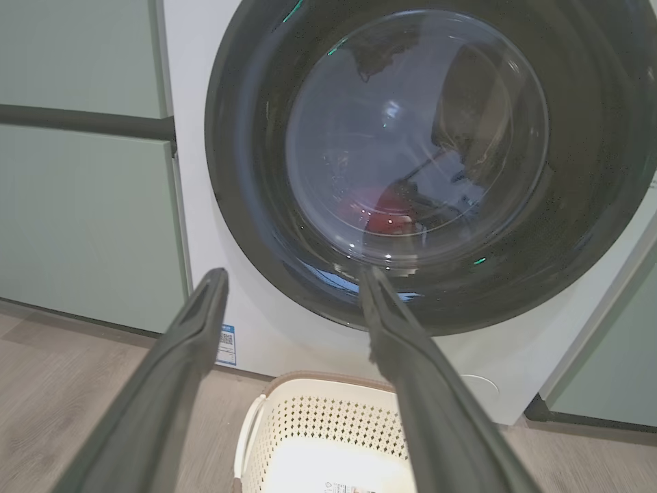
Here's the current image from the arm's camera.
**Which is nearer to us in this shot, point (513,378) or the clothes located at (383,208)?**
clothes located at (383,208)

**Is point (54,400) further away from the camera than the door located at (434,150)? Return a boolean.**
True

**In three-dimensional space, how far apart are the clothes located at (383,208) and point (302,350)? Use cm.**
30.8

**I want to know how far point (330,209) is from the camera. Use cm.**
48.7

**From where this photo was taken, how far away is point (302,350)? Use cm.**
61.8

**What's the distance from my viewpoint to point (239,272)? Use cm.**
54.0

